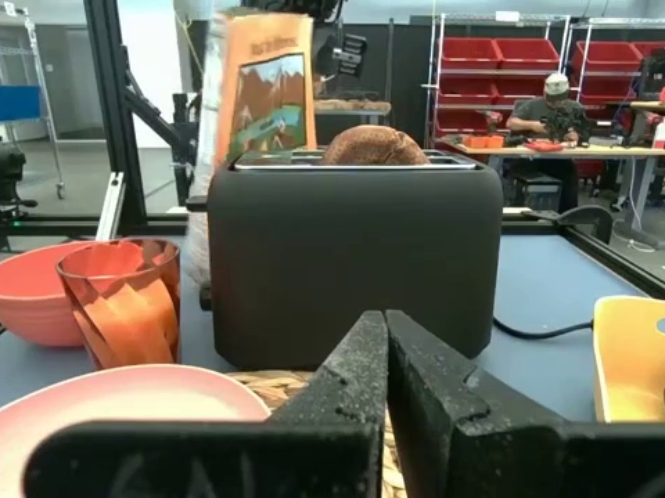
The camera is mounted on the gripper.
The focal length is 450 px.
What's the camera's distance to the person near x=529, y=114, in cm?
305.9 centimetres
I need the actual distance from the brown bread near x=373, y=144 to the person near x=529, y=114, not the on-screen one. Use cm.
313.9 centimetres
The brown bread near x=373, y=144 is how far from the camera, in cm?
34.1 centimetres
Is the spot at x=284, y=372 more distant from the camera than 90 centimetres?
No
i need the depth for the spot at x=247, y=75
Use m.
0.383 metres
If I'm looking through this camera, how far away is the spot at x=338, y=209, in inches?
13.1 inches
